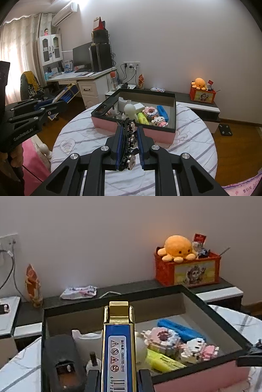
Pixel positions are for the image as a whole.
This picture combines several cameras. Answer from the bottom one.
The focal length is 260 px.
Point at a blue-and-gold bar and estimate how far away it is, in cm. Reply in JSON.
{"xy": [119, 379], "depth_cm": 10.8}
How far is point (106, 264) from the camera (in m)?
1.443
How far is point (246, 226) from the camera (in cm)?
152.2
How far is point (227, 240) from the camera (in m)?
1.541
